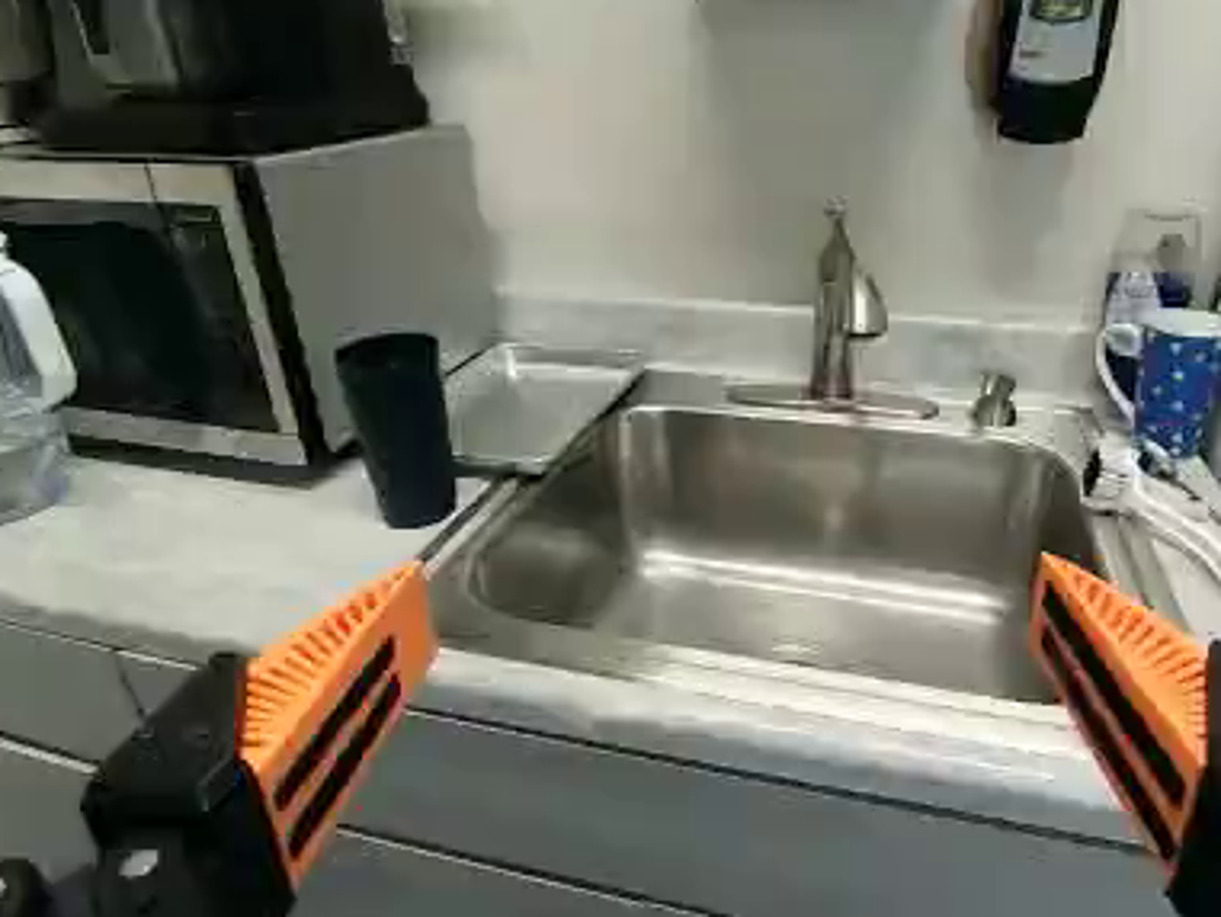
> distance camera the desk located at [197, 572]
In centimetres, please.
Maybe 66.1 centimetres.
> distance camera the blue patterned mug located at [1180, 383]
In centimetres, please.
Maybe 77.5 centimetres.
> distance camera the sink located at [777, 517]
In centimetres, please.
Maybe 96.5 centimetres.
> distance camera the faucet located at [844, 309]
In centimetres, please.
Maybe 88.2 centimetres.
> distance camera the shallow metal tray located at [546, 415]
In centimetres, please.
Maybe 93.0 centimetres.
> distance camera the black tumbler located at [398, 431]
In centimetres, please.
Maybe 67.5 centimetres.
